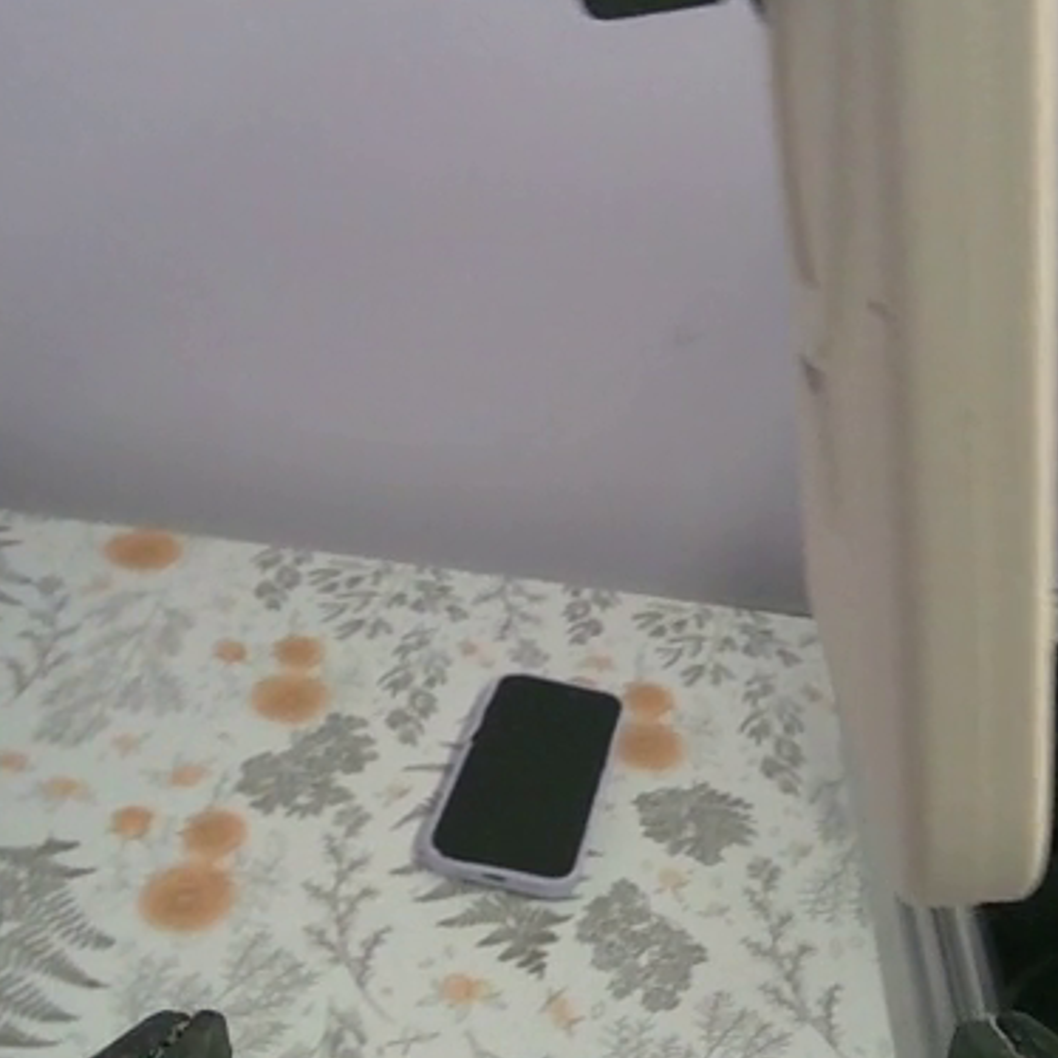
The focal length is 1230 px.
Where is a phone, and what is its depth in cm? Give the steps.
Pixel: (521, 782)
Edges: (451, 766), (591, 800)
Size in pixels = √((591 − 451)² + (800 − 766)²) = 144 px
True size ≈ 7.3 cm
Distance from the camera = focal length × true size ÷ size in pixels = 1230 × 7.3 ÷ 144 = 62.4 cm
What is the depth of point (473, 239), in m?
0.73
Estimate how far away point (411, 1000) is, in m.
0.52
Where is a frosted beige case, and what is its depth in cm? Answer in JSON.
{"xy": [915, 46], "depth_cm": 7.9}
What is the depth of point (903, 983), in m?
0.56
